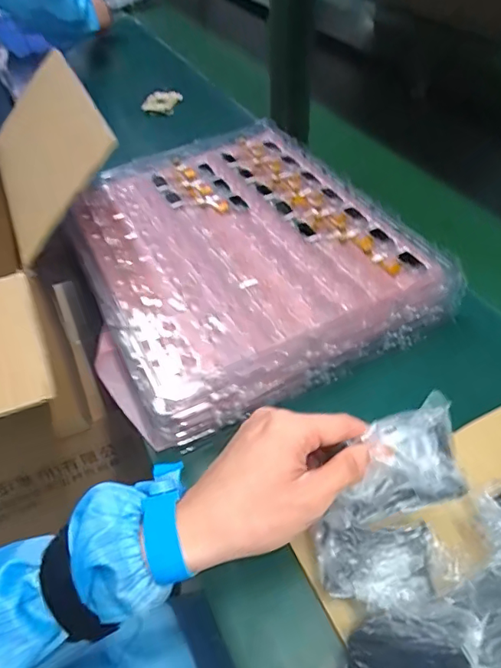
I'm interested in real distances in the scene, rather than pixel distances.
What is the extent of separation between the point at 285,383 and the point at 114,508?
176 mm

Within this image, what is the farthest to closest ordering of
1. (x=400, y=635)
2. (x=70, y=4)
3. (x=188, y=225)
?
1. (x=70, y=4)
2. (x=188, y=225)
3. (x=400, y=635)

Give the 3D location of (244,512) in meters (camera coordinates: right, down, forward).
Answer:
(-0.003, 0.099, 0.279)

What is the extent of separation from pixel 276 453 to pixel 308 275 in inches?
8.76

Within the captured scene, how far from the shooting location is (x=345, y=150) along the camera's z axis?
0.720 m

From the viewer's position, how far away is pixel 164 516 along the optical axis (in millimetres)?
301

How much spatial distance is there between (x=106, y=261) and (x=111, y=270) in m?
0.011

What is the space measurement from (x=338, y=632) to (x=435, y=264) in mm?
313

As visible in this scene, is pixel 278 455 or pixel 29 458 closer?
pixel 278 455

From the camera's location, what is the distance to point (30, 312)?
1.663ft

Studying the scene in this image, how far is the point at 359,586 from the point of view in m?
0.314

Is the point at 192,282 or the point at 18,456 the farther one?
the point at 18,456

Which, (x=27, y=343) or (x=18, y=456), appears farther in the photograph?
(x=18, y=456)

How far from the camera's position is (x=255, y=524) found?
0.278 metres

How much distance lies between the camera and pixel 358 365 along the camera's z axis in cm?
45.8

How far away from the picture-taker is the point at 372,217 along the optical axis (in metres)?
0.526

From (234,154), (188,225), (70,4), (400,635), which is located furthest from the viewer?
(70,4)

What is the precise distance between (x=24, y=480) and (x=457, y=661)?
0.623m

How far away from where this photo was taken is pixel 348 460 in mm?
307

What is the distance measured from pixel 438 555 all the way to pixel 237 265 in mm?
303

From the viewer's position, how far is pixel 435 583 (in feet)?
1.046

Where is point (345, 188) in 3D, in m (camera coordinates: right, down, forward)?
(0.104, -0.160, 0.549)

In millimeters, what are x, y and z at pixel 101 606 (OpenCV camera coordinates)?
(-82, 151, 277)
